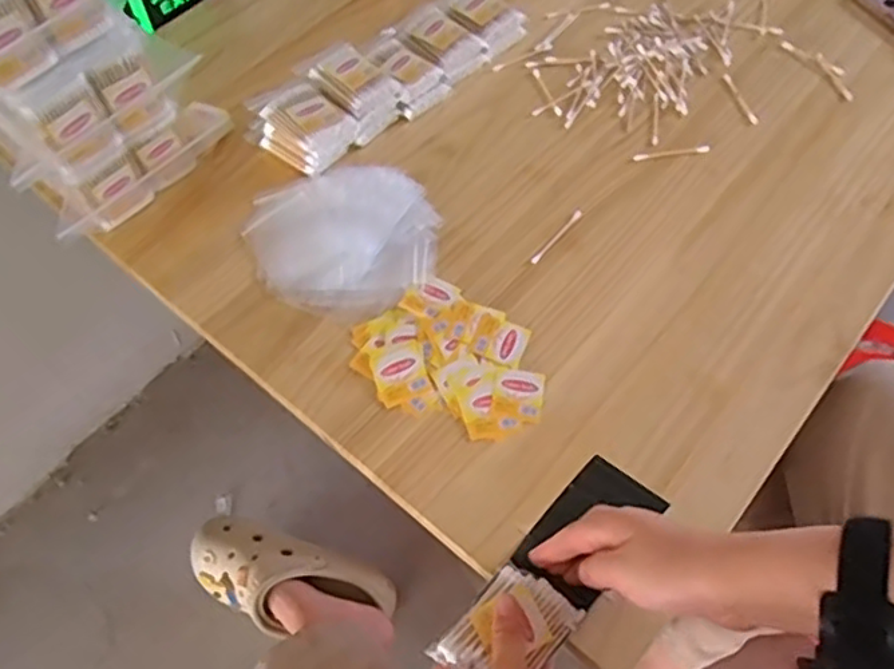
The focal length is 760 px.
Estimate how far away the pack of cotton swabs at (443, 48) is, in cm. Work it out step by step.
Endpoints: (413, 13), (476, 70)
Physical span ≈ 8.9 cm
Span in the image = √((476 - 413)² + (70 - 13)²) = 85 px
Distance from the camera = focal length · physical span / span in the image = 760 · 8.9 / 85 = 79.6 cm
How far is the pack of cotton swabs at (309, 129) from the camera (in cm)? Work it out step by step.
Endpoints: (258, 95), (337, 161)
Physical span ≈ 9.9 cm
Span in the image = √((337 - 258)² + (161 - 95)²) = 103 px
Distance from the camera = focal length · physical span / span in the image = 760 · 9.9 / 103 = 73.0 cm
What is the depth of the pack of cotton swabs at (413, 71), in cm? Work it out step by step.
Endpoints: (381, 32), (427, 110)
Physical span ≈ 9.3 cm
Span in the image = √((427 - 381)² + (110 - 32)²) = 91 px
Distance from the camera = focal length · physical span / span in the image = 760 · 9.3 / 91 = 77.7 cm
